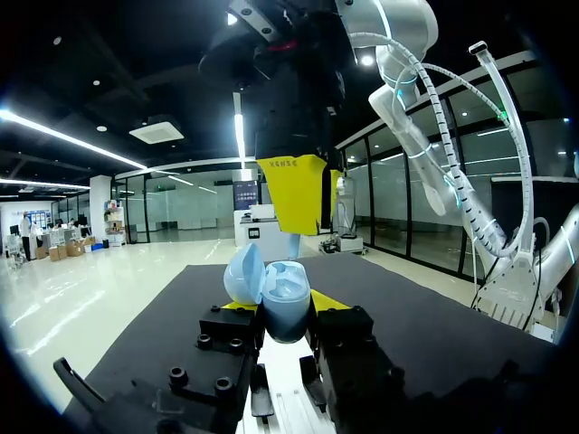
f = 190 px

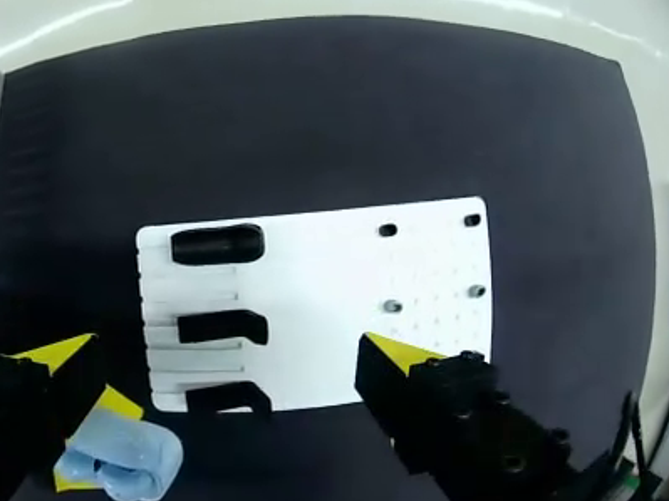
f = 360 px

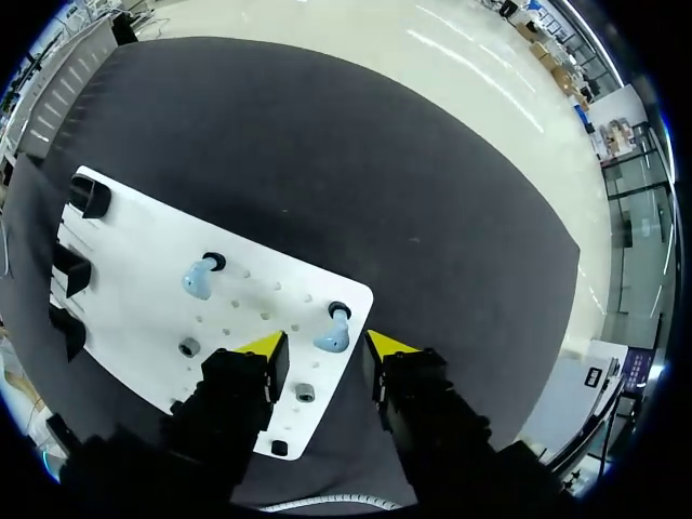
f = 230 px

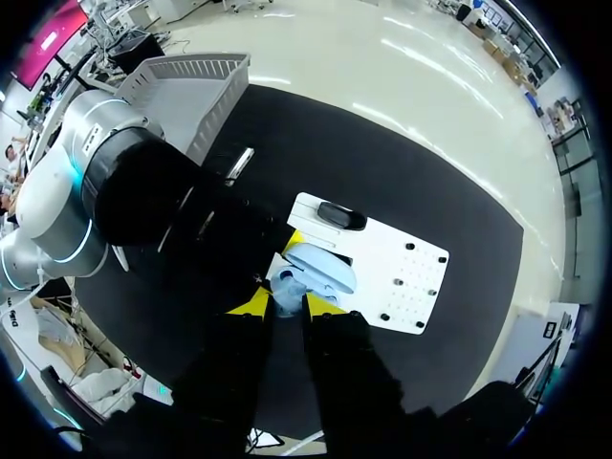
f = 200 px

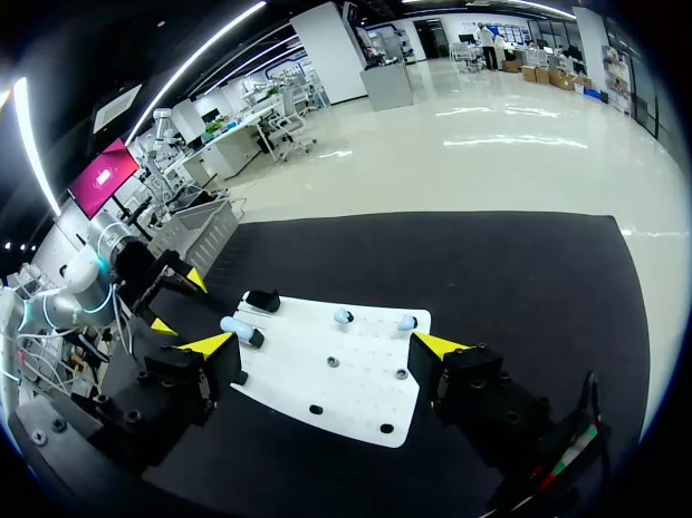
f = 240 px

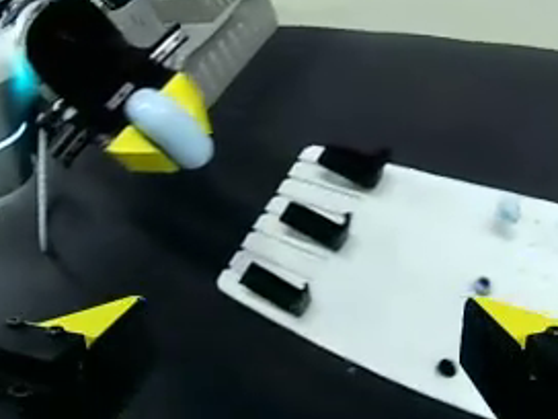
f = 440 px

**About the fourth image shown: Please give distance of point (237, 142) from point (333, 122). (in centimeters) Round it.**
17

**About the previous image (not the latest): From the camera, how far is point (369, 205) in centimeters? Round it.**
174

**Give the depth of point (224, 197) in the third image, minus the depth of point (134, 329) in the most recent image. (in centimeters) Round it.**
3

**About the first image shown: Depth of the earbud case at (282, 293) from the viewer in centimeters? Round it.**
9

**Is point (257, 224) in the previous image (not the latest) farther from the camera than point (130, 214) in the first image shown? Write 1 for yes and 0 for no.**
0

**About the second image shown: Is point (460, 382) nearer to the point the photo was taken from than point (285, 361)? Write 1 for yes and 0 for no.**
1

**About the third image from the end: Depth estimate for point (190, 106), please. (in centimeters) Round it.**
34

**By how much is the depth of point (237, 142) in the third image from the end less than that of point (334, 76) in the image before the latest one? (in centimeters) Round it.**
375

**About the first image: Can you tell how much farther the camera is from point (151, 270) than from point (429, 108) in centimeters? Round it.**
41

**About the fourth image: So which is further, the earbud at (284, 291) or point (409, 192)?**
point (409, 192)

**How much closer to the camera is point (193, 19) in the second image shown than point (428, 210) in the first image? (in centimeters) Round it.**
194

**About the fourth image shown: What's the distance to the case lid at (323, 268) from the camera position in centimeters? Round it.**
11

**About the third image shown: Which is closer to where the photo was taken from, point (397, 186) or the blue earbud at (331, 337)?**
blue earbud at (331, 337)

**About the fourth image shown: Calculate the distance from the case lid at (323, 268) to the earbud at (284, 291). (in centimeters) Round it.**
3

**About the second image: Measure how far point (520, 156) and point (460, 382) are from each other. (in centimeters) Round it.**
31

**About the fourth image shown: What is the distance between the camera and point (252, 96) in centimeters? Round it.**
34

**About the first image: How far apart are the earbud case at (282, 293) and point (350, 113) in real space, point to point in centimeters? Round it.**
381

